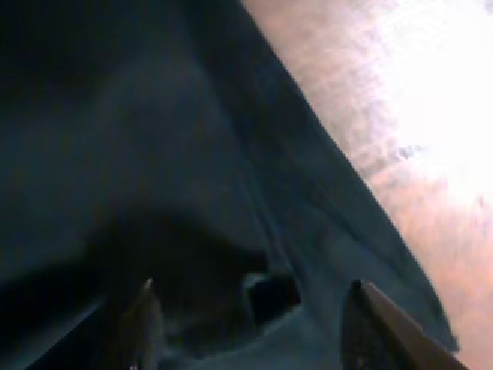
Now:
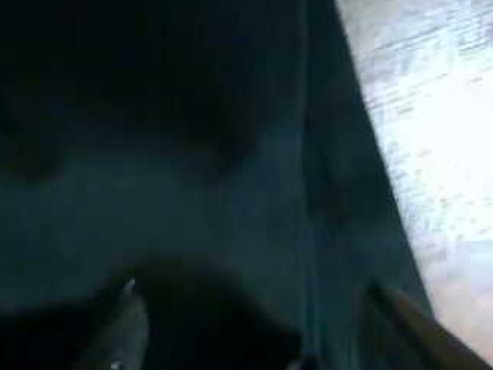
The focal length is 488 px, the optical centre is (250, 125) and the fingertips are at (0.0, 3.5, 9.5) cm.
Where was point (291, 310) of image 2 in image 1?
[251, 234]
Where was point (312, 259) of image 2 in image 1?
[257, 181]
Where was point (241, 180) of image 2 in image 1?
[165, 116]
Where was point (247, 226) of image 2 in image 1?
[193, 158]
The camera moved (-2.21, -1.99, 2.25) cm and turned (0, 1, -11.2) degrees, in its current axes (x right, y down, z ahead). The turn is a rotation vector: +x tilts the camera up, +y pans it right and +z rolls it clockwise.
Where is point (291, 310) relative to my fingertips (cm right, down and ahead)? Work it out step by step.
Same point in image 1: (251, 234)
Lens distortion: small
Without the rotation = (251, 234) rotated by (0, -1, 11.2) degrees = (221, 231)
Parallax in y = 231 − 310 = -79 px
Pixels from centre = 231 − 125 = 106 px
Depth = (focal length × move down − pixels from centre × move ahead) ÷ parallax = (488 × (-1.99) − 106 × 2.25) ÷ (-79) = (-971.12 − 238.5) ÷ (-79) = -1209.62 ÷ (-79) = 15.3 cm
Right of the camera = (x − centre x) × depth ÷ focal length = (291 − 250) × 15.3 ÷ 488 = 1.3 cm
Down from the camera = (y − centre y) × depth ÷ focal length = (310 − 125) × 15.3 ÷ 488 = 5.8 cm
From the fingertips = (right, down, depth) − fingertips = (1.3, 5.8, 15.3) − (0.0, 3.5, 9.5) = (1.3, 2.3, 5.8) cm
Would closing now pinch that exact spot? no
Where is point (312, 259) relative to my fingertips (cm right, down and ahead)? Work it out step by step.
Same point in image 1: (257, 181)
Lens distortion: small
Without the rotation = (257, 181) rotated by (0, -1, 11.2) degrees = (238, 180)
Parallax in y = 180 − 259 = -79 px
Pixels from centre = 180 − 125 = 55 px
Depth = (focal length × move down − pixels from centre × move ahead) ÷ parallax = (488 × (-1.99) − 55 × 2.25) ÷ (-79) = (-971.12 − 123.75) ÷ (-79) = -1094.87 ÷ (-79) = 13.9 cm
Right of the camera = (x − centre x) × depth ÷ focal length = (312 − 250) × 13.9 ÷ 488 = 1.8 cm
Down from the camera = (y − centre y) × depth ÷ focal length = (259 − 125) × 13.9 ÷ 488 = 3.8 cm
From the fingertips = (right, down, depth) − fingertips = (1.8, 3.8, 13.9) − (0.0, 3.5, 9.5) = (1.8, 0.3, 4.4) cm
Would closing now pinch that exact spot? no
